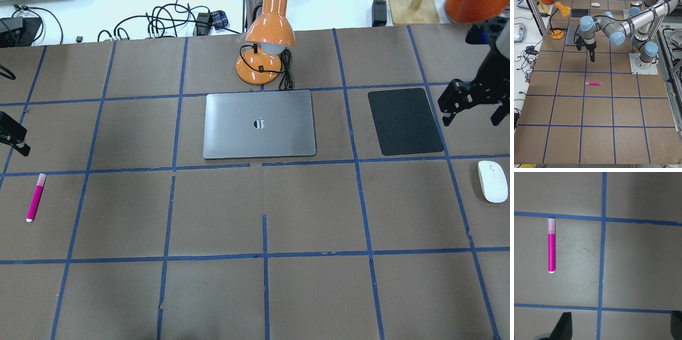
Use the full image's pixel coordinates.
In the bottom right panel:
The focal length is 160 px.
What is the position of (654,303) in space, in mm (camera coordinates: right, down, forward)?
(154, 131, 436)

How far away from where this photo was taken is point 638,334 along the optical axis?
462 mm

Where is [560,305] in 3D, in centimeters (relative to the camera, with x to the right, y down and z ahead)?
(-10.1, 13.3, 44.7)

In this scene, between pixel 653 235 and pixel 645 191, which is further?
pixel 653 235

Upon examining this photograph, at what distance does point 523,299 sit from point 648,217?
38.8cm

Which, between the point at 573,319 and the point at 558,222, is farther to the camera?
the point at 573,319

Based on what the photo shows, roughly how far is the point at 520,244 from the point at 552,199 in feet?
0.441

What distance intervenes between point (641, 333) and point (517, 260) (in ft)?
1.284

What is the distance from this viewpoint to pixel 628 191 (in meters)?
0.369

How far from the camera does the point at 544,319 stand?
460 mm

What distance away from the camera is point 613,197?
14.70 inches

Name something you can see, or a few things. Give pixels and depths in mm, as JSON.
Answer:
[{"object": "magenta pen", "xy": [551, 247], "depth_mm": 403}]

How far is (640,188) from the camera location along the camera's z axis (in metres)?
0.366

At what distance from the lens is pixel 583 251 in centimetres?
40.7

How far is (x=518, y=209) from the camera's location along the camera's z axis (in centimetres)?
38.8

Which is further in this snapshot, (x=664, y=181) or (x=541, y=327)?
(x=541, y=327)

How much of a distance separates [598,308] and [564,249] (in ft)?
0.605

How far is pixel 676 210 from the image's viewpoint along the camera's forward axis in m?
0.375
